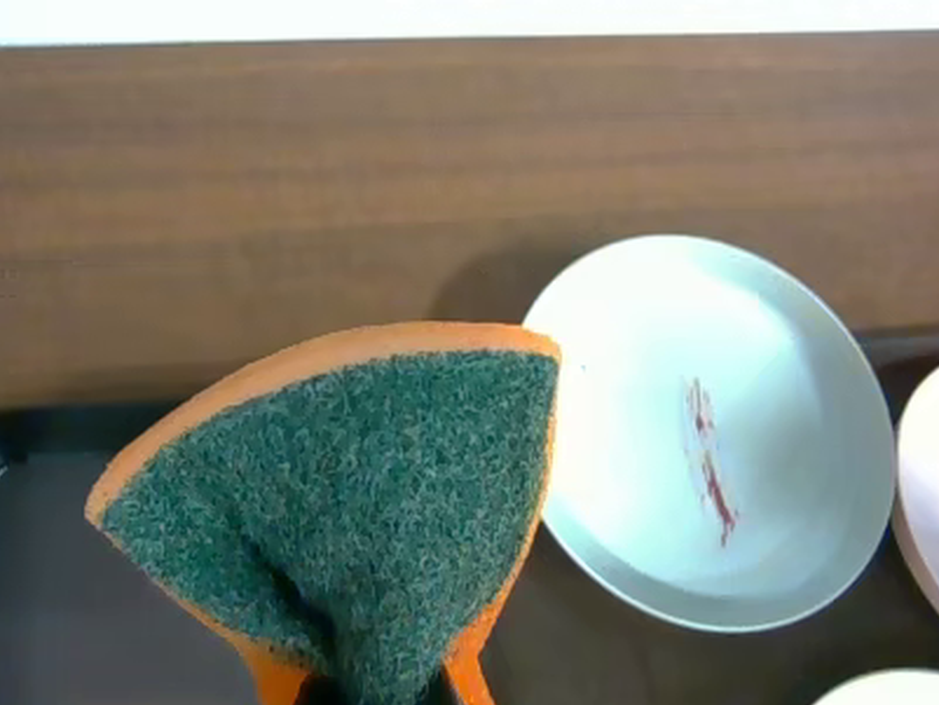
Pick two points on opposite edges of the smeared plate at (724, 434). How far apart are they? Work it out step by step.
Actual size ≈ 19.0 cm
Opposite edges: (693, 236), (735, 630)
Apparent size = √((735 - 693)² + (630 - 236)²) = 396 px
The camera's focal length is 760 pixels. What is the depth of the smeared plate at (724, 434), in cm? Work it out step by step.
Distance from the camera = focal length × actual size / apparent size = 760 × 19.0 / 396 = 36.5 cm
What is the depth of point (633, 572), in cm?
33.3
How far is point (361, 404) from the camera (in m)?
0.078
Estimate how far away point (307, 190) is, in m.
0.419
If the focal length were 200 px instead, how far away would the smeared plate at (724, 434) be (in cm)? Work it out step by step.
Distance from the camera = focal length × actual size / apparent size = 200 × 19.0 / 396 = 9.6 cm
